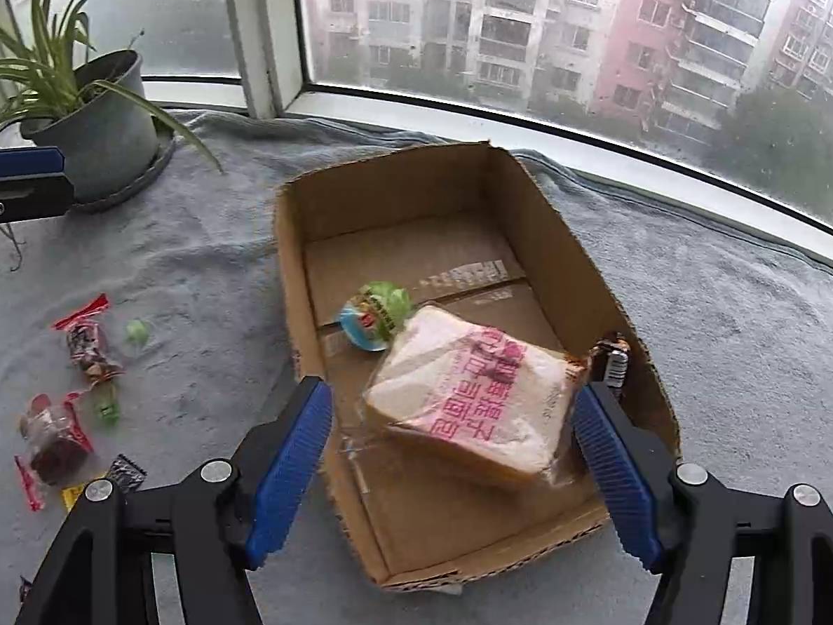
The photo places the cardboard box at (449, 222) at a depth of 33.7 cm.
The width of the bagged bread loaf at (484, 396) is 10.1 cm.
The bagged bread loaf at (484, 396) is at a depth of 21.1 cm.
